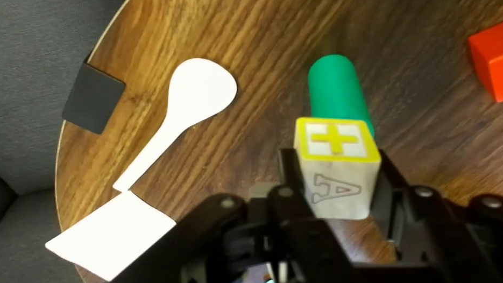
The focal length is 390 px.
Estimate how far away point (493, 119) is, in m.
0.254
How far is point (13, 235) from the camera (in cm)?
122.0
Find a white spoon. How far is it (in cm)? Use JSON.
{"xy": [198, 91], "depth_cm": 23.7}
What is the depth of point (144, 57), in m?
0.235
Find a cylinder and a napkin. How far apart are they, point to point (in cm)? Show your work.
Cylinder: at (336, 89), depth ≈ 20.0 cm
Napkin: at (113, 236), depth ≈ 34.7 cm
Gap in the image plane ≈ 20.2 cm
Depth gap = 34.7 − 20.0 = 14.7 cm
Straight-line distance = √(gap in the image plane² + depth gap²) = √(20.2² + 14.7²) = 25.0 cm
